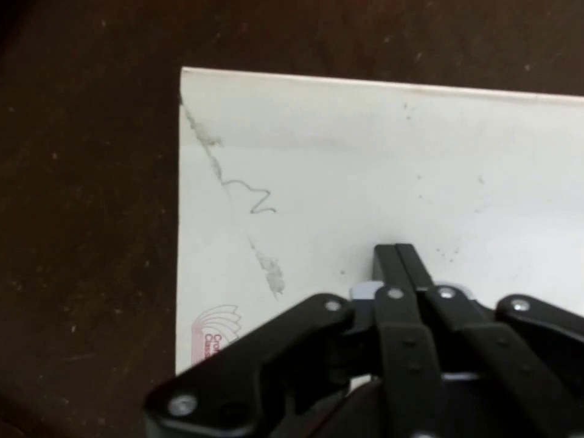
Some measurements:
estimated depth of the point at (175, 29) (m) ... 0.161
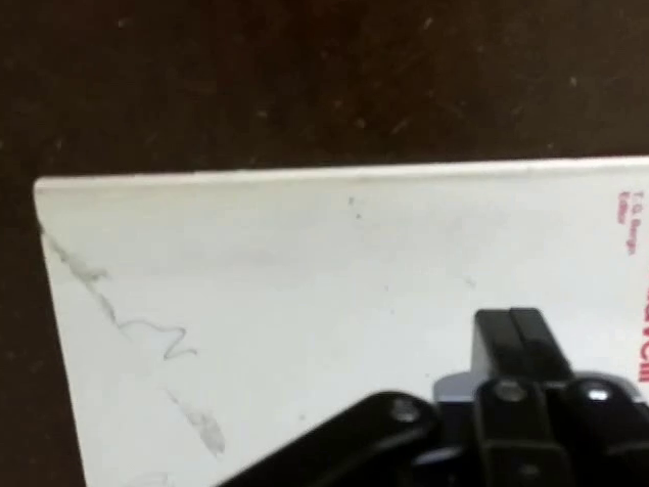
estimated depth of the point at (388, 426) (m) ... 0.114
